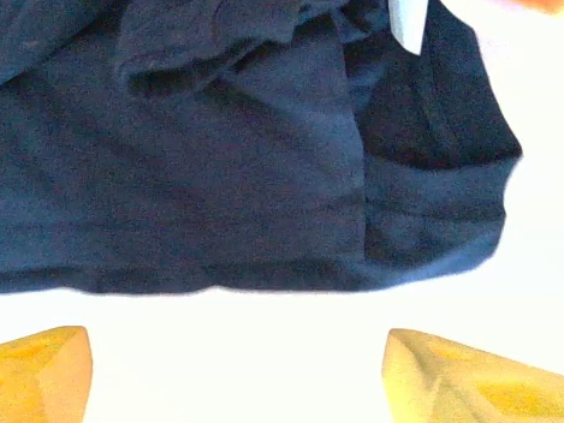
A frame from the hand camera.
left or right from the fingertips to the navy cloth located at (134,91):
left
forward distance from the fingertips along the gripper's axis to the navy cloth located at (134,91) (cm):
10.4
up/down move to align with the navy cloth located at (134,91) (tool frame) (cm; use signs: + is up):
2.3
